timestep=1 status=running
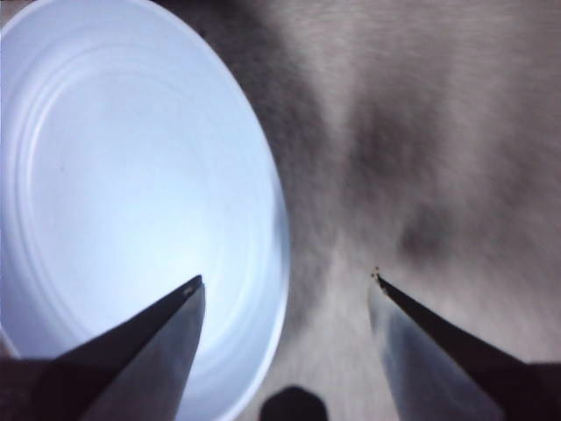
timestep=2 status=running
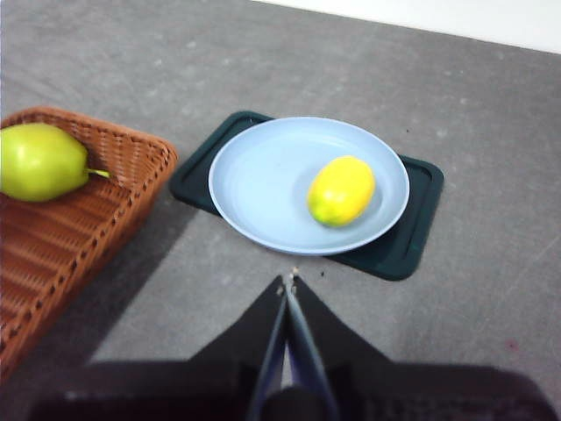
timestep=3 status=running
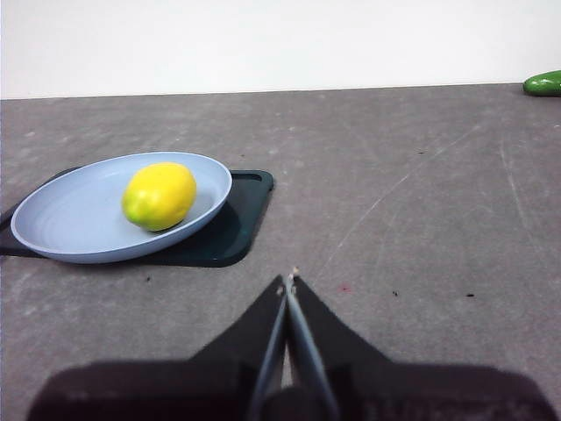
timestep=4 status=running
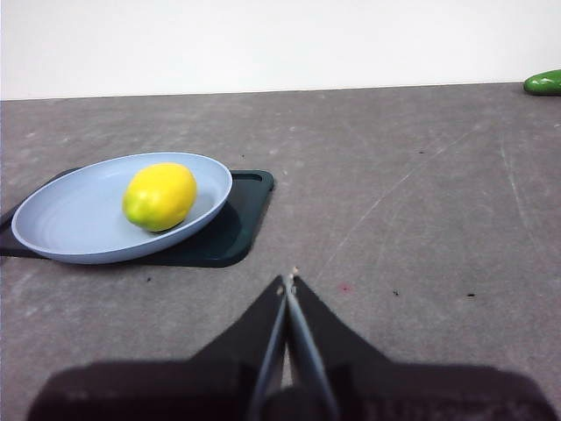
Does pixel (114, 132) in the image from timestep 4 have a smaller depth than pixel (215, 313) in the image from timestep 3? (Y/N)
N

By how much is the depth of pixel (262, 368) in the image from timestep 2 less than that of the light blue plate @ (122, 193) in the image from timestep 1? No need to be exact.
11 cm

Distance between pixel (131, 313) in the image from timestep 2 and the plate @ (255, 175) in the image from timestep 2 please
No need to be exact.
about 18 cm

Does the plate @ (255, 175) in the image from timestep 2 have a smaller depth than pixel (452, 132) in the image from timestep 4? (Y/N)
Y

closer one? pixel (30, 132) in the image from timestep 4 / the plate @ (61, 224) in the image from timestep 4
the plate @ (61, 224) in the image from timestep 4

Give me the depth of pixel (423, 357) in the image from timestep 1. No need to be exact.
about 9 cm

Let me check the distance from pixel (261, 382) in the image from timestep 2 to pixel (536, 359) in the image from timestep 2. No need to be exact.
about 31 cm

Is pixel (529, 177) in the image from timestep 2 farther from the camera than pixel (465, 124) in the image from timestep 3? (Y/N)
N

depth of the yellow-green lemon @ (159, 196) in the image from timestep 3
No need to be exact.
about 34 cm

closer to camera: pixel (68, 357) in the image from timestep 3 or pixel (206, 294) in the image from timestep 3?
pixel (68, 357) in the image from timestep 3

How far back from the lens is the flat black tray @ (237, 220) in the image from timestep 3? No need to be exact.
about 38 cm

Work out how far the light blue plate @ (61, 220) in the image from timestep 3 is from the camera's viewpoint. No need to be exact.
about 39 cm

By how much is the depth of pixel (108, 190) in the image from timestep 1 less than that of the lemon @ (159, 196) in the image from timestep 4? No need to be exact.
14 cm

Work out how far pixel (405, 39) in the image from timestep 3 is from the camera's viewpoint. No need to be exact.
about 69 cm

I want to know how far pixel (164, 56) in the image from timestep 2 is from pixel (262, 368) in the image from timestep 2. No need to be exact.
about 64 cm

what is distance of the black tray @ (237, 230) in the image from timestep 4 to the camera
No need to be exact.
about 37 cm

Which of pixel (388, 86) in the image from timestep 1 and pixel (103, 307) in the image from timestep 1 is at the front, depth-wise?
pixel (388, 86) in the image from timestep 1

